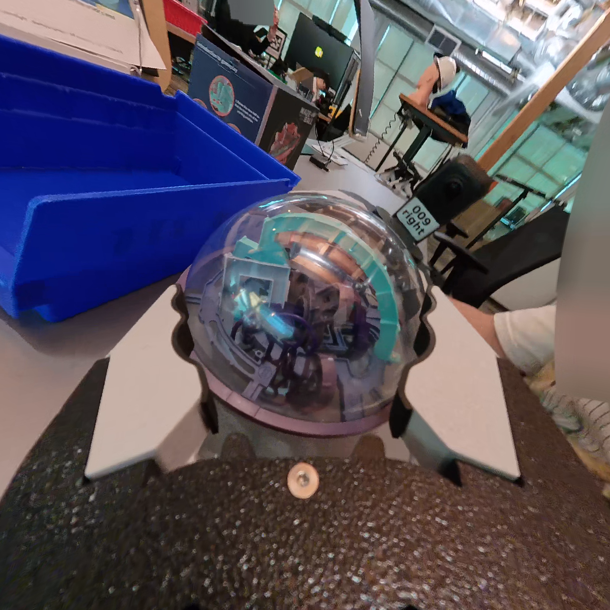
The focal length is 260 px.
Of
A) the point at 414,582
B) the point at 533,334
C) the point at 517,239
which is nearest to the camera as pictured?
the point at 414,582

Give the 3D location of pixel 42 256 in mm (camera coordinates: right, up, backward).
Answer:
(-135, 25, -132)

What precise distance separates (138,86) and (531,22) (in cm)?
604.4

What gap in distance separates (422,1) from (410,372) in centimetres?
719.6

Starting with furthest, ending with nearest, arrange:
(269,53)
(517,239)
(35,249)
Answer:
1. (269,53)
2. (517,239)
3. (35,249)

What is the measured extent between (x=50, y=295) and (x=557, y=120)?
25.768 feet

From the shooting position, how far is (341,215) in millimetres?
143

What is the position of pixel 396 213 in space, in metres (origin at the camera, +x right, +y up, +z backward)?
(0.103, 0.102, -0.287)

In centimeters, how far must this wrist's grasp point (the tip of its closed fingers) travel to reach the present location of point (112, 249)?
12.9

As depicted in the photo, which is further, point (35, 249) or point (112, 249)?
point (112, 249)

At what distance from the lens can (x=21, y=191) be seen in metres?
0.24

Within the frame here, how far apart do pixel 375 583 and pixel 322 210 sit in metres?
0.14

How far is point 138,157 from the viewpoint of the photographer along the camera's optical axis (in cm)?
34.7

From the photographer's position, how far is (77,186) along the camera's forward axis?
0.28 metres

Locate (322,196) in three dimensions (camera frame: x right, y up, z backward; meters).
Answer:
(0.011, 0.067, -0.157)

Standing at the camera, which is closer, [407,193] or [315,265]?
[315,265]

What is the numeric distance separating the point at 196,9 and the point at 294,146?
228.64 inches

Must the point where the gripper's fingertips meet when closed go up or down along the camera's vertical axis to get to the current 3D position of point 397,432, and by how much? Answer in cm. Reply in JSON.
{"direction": "down", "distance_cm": 5.2}

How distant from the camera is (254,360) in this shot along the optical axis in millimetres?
121

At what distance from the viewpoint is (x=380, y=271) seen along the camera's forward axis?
13.2 cm

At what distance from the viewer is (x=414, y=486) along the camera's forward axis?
0.05m

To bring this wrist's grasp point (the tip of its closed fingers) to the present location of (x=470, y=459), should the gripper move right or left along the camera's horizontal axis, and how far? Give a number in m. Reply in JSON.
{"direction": "right", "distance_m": 0.037}

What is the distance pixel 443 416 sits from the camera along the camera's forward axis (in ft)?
0.22

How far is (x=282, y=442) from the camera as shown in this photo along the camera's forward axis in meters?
0.19

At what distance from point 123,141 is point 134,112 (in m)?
0.04

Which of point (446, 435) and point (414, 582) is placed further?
point (446, 435)

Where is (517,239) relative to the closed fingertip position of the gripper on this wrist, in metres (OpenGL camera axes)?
(0.981, 0.288, -1.031)
